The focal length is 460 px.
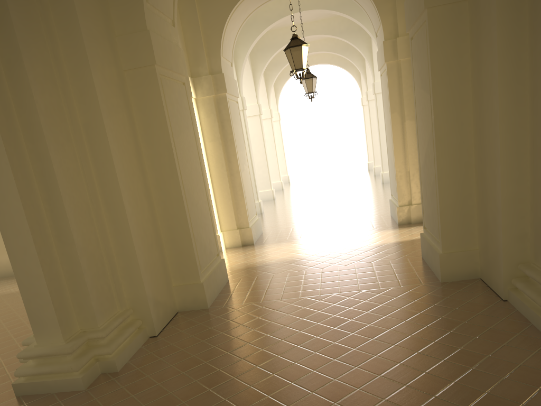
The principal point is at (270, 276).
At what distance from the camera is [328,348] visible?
5.19 metres

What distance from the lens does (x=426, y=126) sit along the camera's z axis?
260 inches

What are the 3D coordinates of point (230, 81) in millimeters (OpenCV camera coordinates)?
(-965, -4670, 11046)

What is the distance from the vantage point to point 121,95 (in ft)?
20.4

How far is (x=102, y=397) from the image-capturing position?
4.95m

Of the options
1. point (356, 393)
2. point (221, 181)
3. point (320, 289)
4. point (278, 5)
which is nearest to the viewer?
point (356, 393)

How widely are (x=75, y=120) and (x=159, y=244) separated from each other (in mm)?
2053

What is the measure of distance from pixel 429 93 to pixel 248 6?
642 centimetres

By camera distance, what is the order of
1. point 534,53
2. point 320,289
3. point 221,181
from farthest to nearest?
point 221,181 > point 320,289 > point 534,53

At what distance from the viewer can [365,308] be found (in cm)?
618

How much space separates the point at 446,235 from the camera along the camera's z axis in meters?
6.51

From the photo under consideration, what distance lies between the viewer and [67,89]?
216 inches

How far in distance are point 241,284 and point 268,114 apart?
658 inches

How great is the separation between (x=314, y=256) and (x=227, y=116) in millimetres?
4040

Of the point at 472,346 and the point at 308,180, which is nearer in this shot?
the point at 472,346

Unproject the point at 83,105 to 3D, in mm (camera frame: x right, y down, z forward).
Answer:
(-2278, -2083, 5627)

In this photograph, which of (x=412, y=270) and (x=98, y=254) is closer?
(x=98, y=254)

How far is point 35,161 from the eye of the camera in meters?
5.12

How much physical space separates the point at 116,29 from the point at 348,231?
670 cm

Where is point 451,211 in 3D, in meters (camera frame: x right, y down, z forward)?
(2.51, -0.90, 6.41)

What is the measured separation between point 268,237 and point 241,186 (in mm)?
1579

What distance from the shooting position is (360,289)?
6.95m

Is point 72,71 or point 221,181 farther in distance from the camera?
point 221,181
